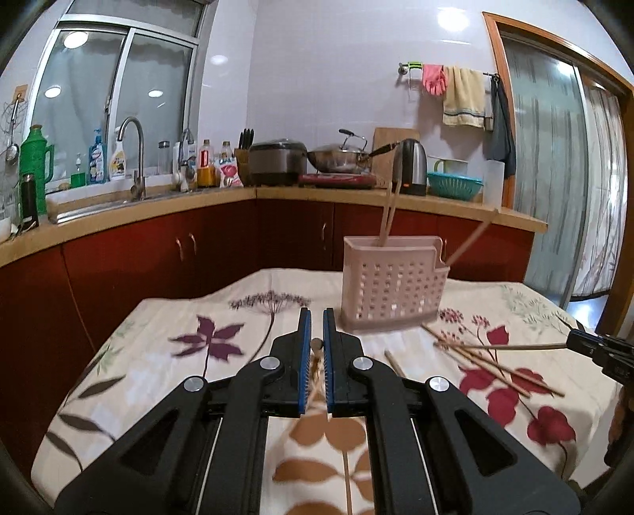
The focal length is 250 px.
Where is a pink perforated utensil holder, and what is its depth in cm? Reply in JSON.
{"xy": [395, 283], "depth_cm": 35.6}
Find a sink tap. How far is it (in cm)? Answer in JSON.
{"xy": [137, 190], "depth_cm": 83.2}
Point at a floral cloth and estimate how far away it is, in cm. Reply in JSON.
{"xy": [317, 464], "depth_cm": 16.8}
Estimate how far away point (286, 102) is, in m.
1.388
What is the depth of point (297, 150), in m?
1.110
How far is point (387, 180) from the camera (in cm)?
119.4
